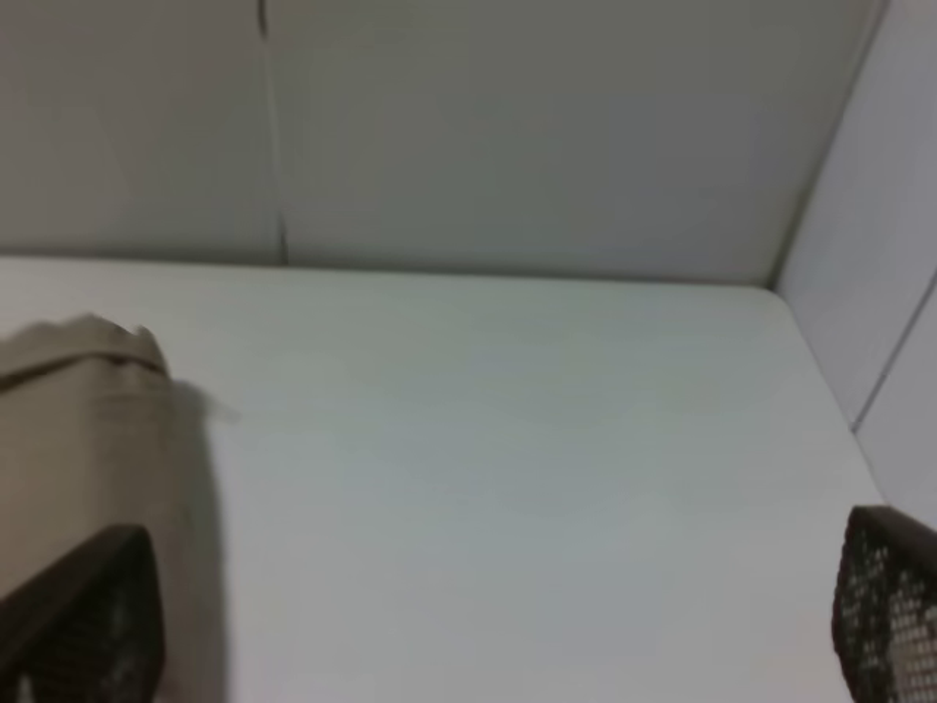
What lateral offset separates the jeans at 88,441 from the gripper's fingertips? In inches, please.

8.1 in to the left.

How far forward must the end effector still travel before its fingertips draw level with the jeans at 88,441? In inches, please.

12.9 in.

